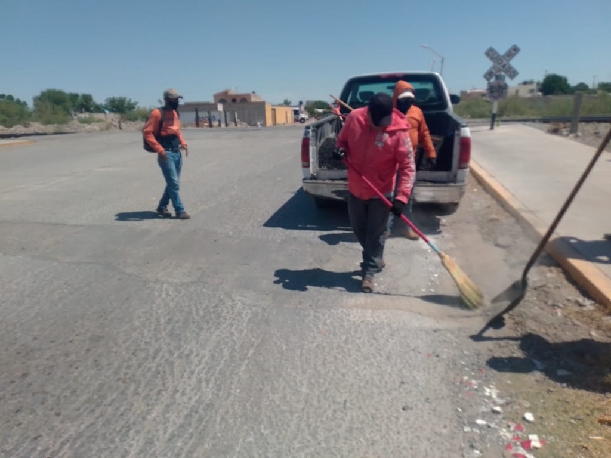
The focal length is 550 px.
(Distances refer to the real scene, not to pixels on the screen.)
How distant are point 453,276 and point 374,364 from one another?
1.38 m

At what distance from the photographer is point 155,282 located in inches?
204

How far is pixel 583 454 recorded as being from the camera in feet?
9.10

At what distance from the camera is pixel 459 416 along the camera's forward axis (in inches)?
123

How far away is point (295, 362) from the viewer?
12.1 feet

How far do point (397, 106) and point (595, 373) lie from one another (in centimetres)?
355

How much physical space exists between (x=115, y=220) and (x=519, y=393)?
5967 millimetres

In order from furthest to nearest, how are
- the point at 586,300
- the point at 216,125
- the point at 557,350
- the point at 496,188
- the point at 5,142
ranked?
the point at 216,125, the point at 5,142, the point at 496,188, the point at 586,300, the point at 557,350

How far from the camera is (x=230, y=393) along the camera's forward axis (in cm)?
334

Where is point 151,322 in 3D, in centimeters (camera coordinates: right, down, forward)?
(-121, 74, 431)

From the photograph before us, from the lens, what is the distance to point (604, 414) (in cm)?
308

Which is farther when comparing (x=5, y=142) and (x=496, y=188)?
(x=5, y=142)

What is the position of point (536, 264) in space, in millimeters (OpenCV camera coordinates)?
(2362, 364, 5605)

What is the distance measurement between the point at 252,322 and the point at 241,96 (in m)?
76.0

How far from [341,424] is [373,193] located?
233cm

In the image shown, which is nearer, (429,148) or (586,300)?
(586,300)

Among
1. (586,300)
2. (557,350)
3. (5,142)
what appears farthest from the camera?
(5,142)

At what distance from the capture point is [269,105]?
58.7 meters

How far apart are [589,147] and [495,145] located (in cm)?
247

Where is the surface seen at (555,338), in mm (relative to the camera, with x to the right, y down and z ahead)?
(1861, 814, 4070)

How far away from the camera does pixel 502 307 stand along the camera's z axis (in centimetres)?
448

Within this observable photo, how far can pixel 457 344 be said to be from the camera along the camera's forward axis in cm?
395

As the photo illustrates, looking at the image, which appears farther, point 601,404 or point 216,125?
point 216,125
